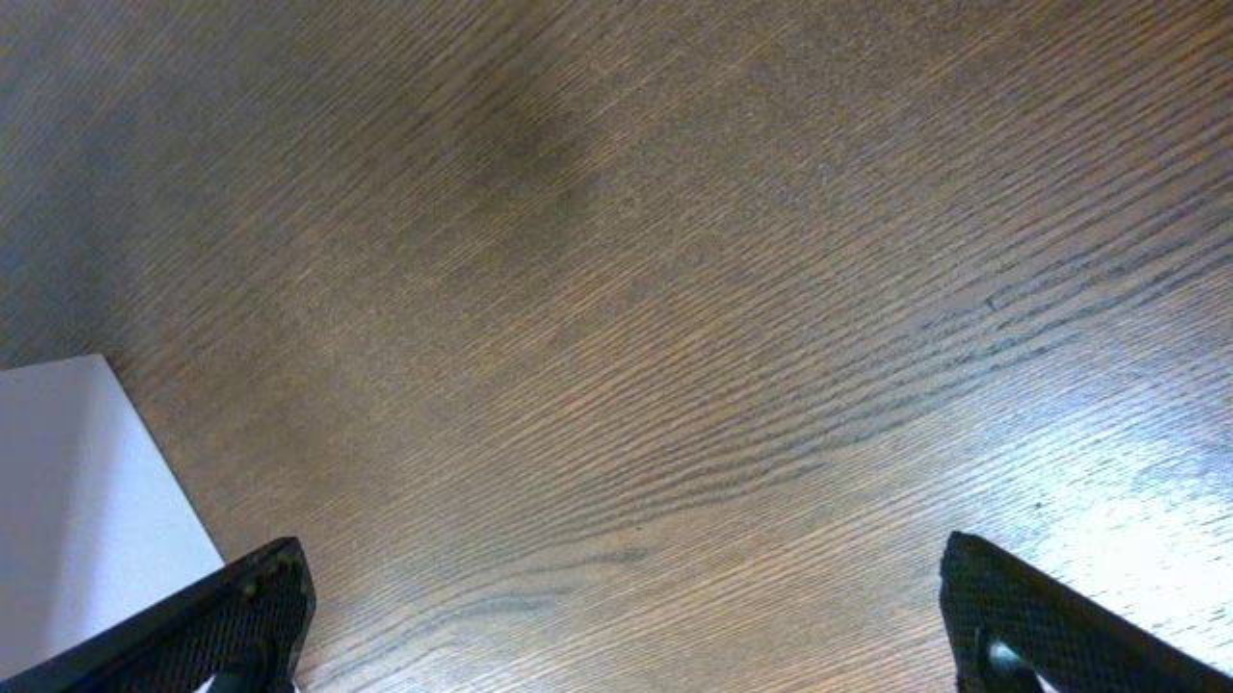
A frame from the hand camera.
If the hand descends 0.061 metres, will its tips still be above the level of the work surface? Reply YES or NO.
YES
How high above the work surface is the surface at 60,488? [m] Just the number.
0.045
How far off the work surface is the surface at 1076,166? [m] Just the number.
0.000
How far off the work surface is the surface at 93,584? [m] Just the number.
0.052
